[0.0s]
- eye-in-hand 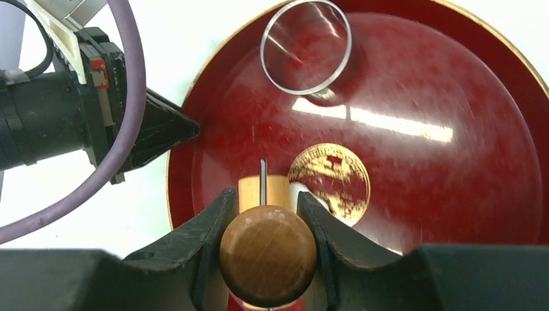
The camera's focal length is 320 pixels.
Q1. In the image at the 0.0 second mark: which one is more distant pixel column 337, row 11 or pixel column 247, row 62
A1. Pixel column 247, row 62.

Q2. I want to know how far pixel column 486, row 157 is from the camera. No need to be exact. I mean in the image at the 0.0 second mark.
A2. 21 cm.

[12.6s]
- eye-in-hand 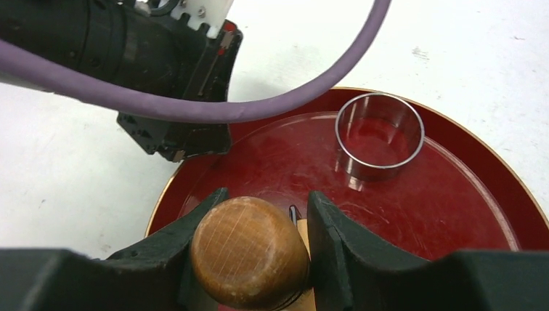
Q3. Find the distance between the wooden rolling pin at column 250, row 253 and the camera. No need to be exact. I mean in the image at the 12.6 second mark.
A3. 8 cm.

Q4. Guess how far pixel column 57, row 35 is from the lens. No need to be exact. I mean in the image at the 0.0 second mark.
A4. 19 cm.

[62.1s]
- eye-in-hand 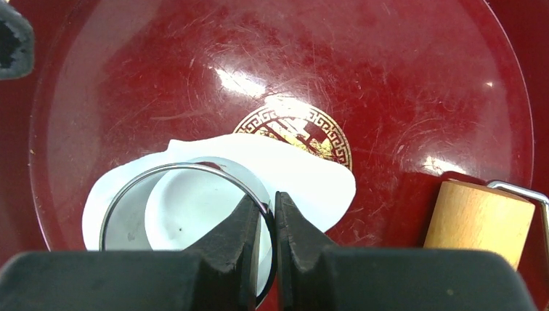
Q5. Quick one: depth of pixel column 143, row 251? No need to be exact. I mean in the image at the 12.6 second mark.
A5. 8 cm.

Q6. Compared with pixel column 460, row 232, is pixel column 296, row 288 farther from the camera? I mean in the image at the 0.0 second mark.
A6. Nope.

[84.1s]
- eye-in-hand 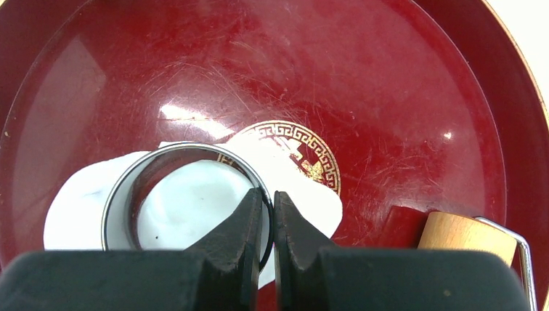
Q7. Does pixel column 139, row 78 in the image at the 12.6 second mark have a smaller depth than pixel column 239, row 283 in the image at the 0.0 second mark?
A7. Nope.

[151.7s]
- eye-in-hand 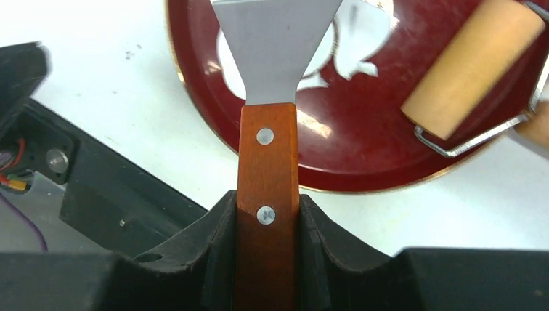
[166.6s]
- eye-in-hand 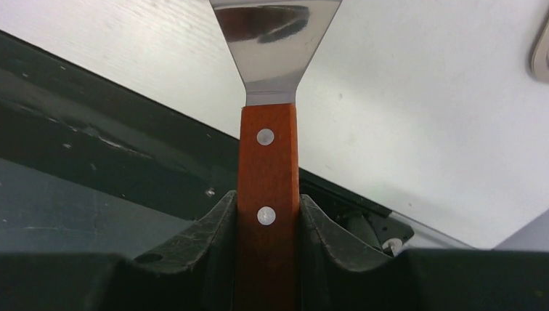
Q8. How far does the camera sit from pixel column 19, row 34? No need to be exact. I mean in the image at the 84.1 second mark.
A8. 15 cm.

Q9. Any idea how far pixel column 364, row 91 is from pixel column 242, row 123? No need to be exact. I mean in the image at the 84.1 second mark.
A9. 7 cm.

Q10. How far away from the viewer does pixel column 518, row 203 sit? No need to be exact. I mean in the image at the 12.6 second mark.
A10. 25 cm.

